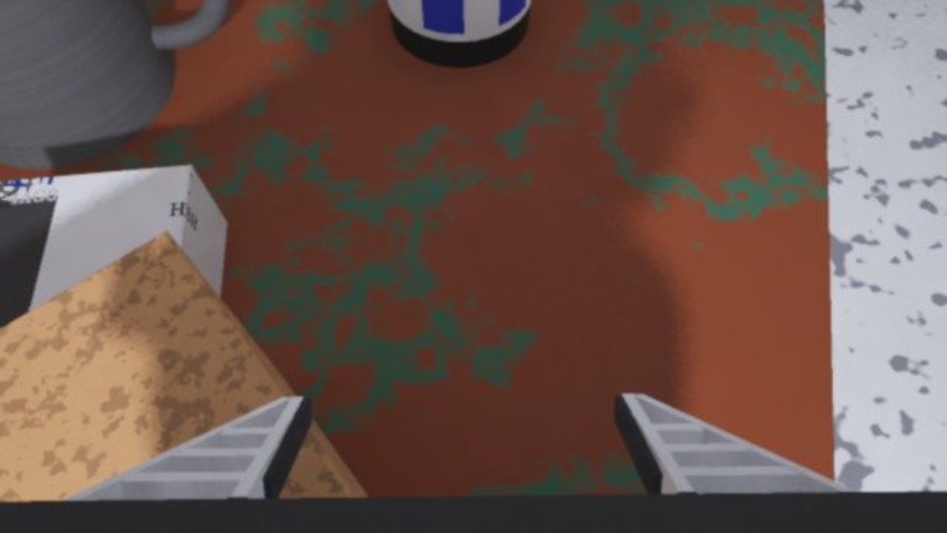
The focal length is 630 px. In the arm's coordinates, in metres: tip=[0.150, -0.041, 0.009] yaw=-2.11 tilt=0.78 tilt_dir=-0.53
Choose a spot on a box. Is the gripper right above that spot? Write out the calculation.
Box: at (99, 228)
Where the gripper would land if it went straight down: (467, 504)
Gap right in the picture: about -0.114 m
Gap up in the picture: about 0.078 m
Picture right, in the arm's axes = (cos(yaw), sin(yaw)) = (cos(-2.11), sin(-2.11)) = (-0.513, -0.858)
Picture up, in the arm's axes = (-sin(yaw), cos(yaw)) = (0.858, -0.513)
Move = gap right * picture right + gap up * picture up = -0.114 * (-0.513, -0.858) + 0.078 * (0.858, -0.513) = (0.125, 0.058) m
Goal = tip + move = (0.150, -0.041) + (0.125, 0.058) = (0.275, 0.017) m
Length of the move = sqrt(0.125^2 + 0.058^2) = 0.138 m
Lined up (within 0.02 m)? 0.138 >= 0.02, so no
